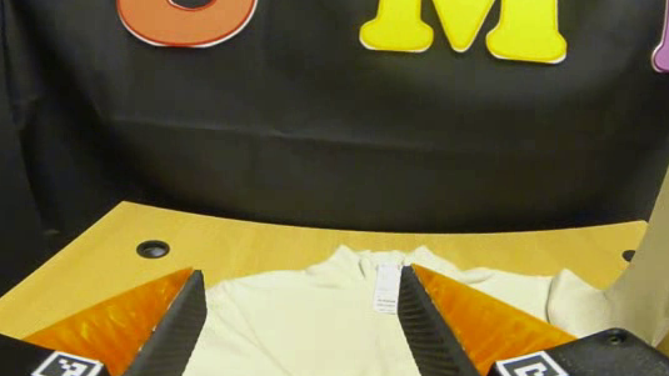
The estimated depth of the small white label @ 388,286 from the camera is 521 mm.
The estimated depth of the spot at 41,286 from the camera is 420 mm.
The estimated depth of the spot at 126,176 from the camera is 690 mm.
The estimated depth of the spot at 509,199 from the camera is 681 mm.
